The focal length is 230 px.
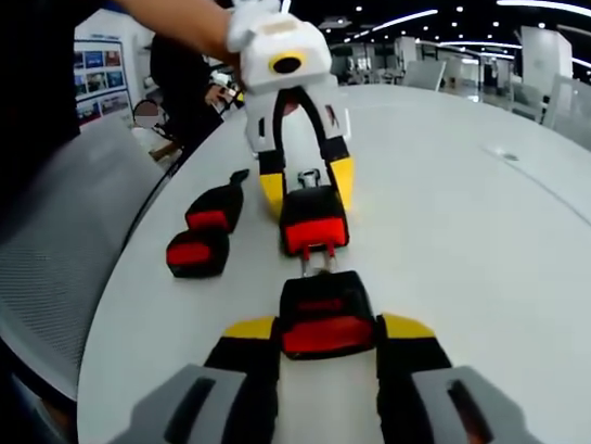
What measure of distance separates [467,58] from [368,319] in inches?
275.59

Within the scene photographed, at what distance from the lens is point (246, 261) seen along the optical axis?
0.621 feet

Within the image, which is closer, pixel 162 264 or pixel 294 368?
pixel 294 368

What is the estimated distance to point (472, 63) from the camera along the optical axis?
346.6 cm

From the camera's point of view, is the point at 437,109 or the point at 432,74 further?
the point at 432,74

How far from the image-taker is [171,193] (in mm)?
354

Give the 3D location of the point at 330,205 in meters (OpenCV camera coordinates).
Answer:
(0.027, -0.013, 0.176)

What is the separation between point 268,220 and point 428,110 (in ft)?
2.063

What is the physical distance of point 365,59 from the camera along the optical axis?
4929mm

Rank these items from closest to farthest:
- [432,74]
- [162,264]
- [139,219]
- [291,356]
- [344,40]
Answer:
[291,356] → [162,264] → [139,219] → [432,74] → [344,40]

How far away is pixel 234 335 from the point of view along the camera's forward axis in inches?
3.36

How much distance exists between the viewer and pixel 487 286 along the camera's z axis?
0.371 ft

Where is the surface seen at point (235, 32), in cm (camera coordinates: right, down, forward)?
(-5.5, -15.4, 13.5)

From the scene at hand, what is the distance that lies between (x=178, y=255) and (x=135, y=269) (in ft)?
0.317

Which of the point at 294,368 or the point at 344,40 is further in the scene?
the point at 344,40

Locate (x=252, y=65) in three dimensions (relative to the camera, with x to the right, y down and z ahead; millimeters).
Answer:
(-37, -120, 146)

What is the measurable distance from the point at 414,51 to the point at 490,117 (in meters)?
6.354

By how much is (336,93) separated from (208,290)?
204 mm

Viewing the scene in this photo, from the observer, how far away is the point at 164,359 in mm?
121

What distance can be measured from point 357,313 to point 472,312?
81 millimetres

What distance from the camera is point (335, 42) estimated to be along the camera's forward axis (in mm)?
4882

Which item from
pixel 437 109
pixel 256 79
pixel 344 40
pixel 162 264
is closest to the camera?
pixel 256 79

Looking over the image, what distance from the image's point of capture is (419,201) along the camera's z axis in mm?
206
